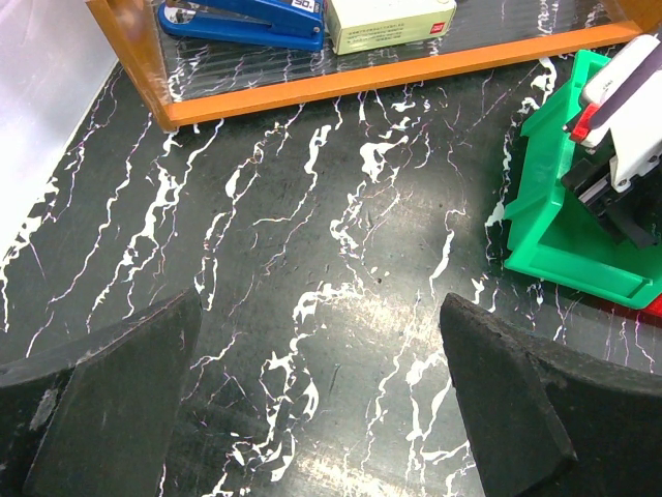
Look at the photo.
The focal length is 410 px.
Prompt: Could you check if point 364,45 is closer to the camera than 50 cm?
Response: yes

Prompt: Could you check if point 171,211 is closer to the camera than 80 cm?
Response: yes

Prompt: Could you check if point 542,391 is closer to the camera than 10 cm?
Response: yes

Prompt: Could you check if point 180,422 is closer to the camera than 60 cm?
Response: yes

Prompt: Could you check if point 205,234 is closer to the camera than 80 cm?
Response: yes

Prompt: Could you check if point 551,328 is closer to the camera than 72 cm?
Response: yes

